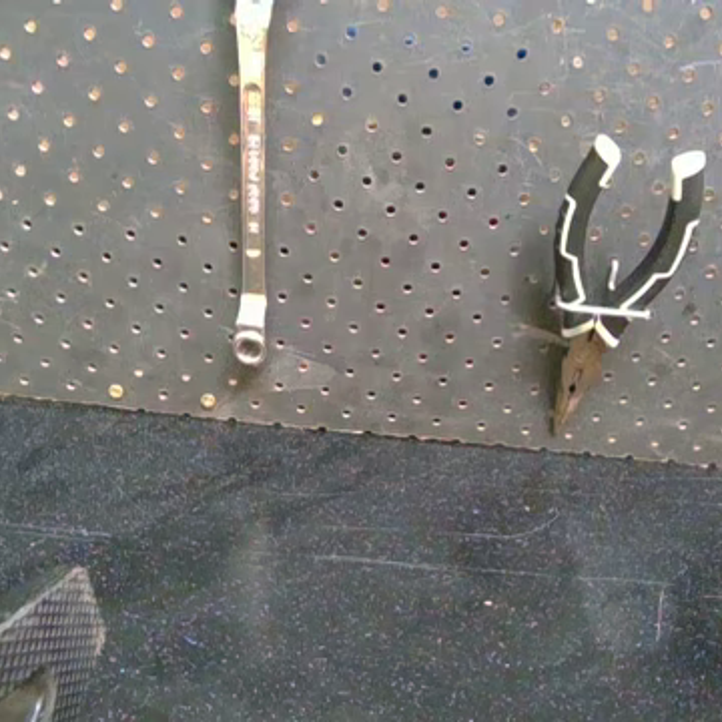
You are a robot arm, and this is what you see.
How far am I from the pegboard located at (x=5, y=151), measured at the fingertips?
(1) 12.5 in (2) 5.0 in (3) 7.9 in (4) 3.2 in
=> (1) 12.5 in
how far ahead along the gripper direction is the wrench
(1) 15.5 in (2) 5.8 in (3) 9.5 in
=> (3) 9.5 in
Sideways adjustment for the pliers located at (x=598, y=311)?
(1) right by 3.2 in (2) left by 3.2 in
=> (1) right by 3.2 in
Tell me whether the jaws would still fall short of the pliers located at (x=598, y=311) once pushed 21 in along their axis.
(1) Yes (2) No
=> (2) No
